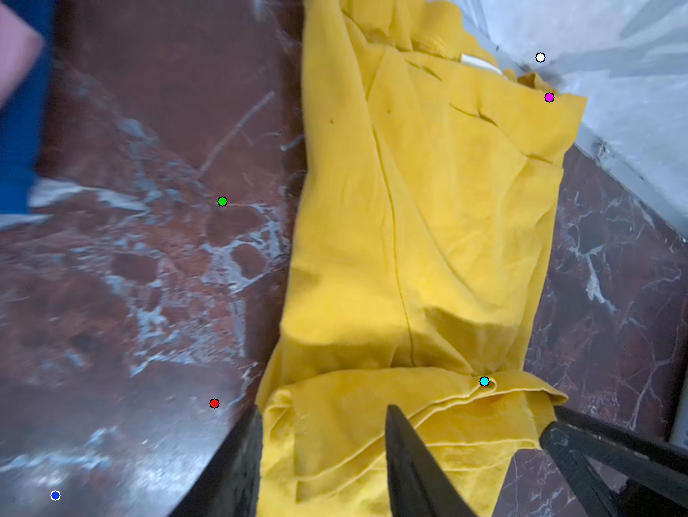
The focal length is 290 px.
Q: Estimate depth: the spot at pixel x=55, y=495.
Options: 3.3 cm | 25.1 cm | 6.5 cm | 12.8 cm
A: 12.8 cm
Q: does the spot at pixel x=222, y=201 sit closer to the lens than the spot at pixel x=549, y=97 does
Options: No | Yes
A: Yes
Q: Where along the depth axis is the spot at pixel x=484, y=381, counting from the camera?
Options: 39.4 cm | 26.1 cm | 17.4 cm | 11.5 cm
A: 17.4 cm
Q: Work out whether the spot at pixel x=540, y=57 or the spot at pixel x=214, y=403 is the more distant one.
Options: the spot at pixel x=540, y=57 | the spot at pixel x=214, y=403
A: the spot at pixel x=540, y=57
